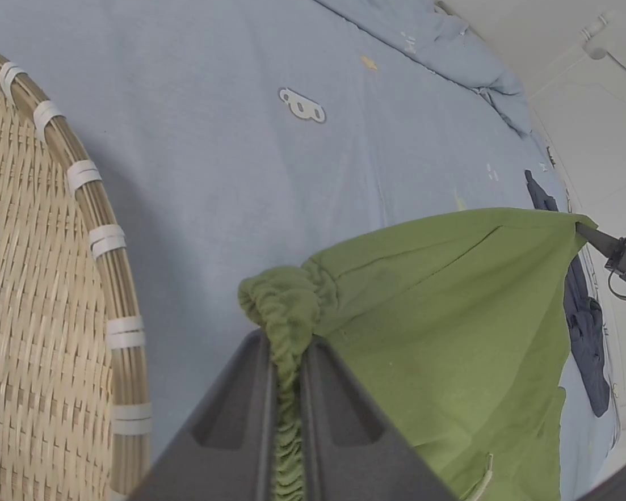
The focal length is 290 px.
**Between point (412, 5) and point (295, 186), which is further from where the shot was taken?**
Point (412, 5) is further away.

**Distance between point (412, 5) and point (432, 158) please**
About 390 mm apart.

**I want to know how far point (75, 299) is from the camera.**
Point (75, 299) sits about 104 mm away.

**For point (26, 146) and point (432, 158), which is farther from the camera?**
Point (432, 158) is deeper.

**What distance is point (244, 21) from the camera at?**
Maybe 247 mm.

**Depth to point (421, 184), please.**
I'd estimate 319 mm.

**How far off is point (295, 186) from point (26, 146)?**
Looks like 172 mm.

